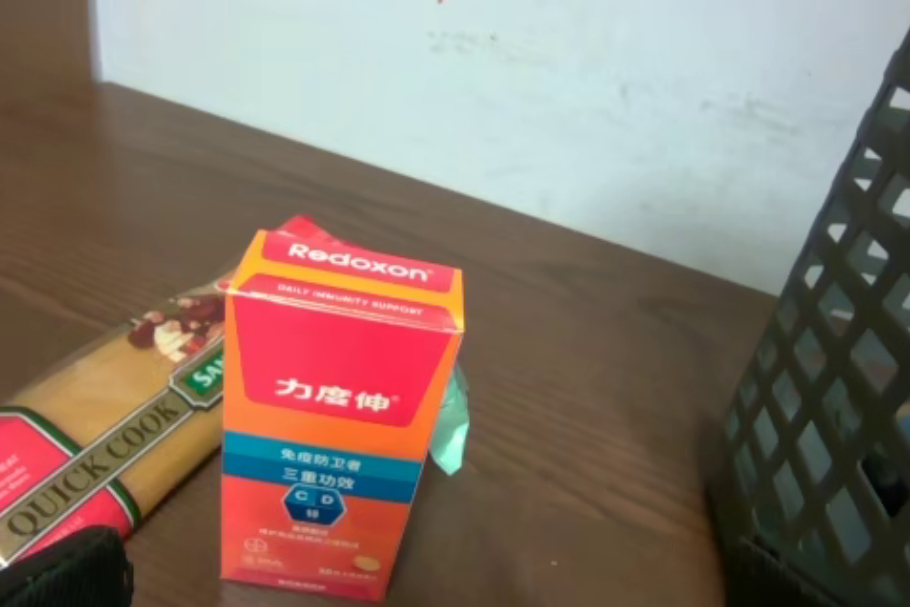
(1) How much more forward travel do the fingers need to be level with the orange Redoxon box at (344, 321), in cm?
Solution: 9.1 cm
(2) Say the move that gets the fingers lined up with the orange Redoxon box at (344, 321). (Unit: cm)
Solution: left 2.3 cm; up 0.0 cm
